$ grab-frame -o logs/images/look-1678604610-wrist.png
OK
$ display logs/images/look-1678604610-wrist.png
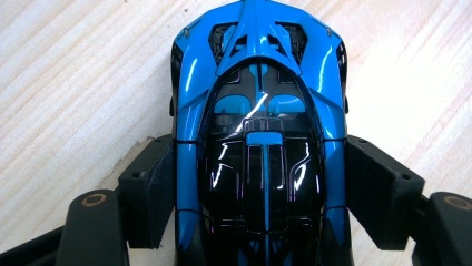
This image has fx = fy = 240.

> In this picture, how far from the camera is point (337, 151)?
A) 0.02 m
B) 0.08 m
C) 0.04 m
B
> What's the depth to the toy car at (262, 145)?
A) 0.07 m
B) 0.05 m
A
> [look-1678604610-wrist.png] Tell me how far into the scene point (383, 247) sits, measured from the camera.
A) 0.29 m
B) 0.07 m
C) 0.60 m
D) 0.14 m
B
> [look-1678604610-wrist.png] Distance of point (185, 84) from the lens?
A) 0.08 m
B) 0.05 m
A
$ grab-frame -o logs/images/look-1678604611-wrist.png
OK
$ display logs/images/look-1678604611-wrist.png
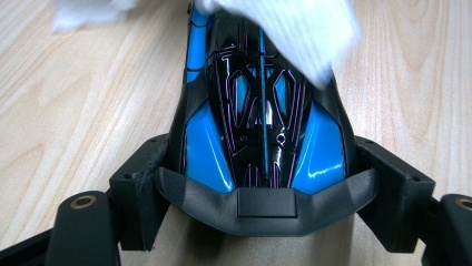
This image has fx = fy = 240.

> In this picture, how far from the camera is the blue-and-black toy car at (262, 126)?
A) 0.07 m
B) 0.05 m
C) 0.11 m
A
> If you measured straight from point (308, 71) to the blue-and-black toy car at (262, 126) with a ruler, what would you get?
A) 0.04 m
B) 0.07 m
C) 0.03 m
C
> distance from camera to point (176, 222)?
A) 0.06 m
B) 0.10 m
B
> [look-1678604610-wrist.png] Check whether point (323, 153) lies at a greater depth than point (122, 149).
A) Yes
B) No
B
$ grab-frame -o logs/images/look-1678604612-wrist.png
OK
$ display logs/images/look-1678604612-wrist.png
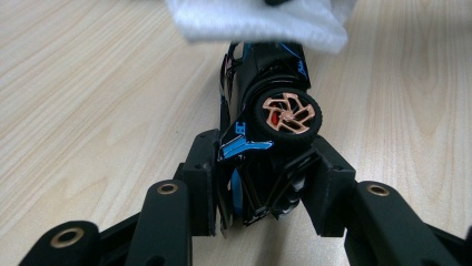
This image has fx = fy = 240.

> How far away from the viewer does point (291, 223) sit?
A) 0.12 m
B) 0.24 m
A
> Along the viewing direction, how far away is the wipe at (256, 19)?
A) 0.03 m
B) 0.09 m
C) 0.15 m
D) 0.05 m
B
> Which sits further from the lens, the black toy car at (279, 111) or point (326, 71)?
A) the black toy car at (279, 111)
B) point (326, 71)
B
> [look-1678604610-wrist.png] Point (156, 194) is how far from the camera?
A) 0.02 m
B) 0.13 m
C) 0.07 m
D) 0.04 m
C
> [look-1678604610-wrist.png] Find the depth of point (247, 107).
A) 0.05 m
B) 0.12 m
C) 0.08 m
C
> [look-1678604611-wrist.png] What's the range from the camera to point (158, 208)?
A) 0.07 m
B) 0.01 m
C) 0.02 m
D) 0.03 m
A
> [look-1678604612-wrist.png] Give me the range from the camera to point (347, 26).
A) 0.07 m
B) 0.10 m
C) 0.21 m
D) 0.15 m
C
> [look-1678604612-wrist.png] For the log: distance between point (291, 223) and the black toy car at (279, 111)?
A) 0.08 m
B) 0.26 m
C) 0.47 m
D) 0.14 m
A
